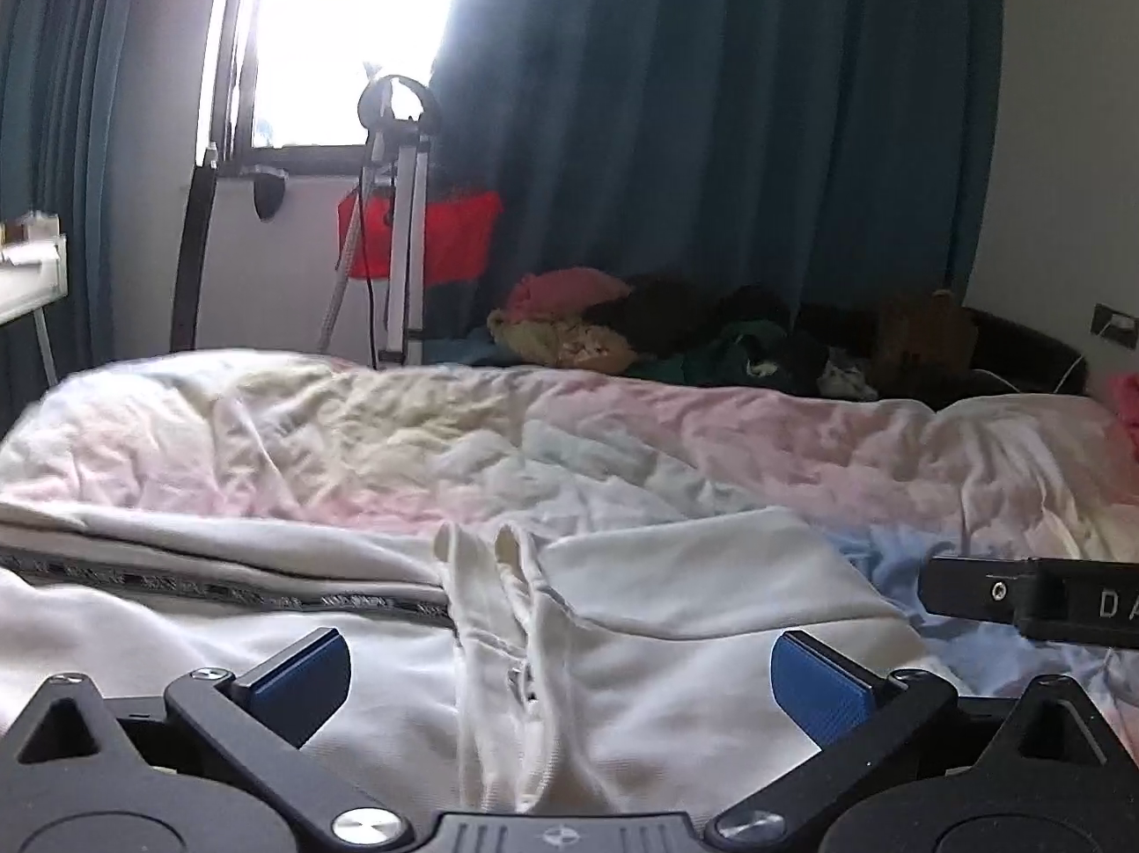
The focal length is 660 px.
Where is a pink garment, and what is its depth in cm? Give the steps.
Position in the image: (558, 292)
Opposite edges: (507, 302), (626, 283)
Size in pixels = √((626 − 507)² + (302 − 283)²) = 121 px
Actual size ≈ 28.6 cm
Depth = focal length × actual size ÷ size in pixels = 660 × 28.6 ÷ 121 = 156.0 cm
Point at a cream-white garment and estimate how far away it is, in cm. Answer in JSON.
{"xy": [592, 673], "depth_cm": 29.3}
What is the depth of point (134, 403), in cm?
52.1
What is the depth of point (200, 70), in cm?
140.5
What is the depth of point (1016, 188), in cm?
153.5
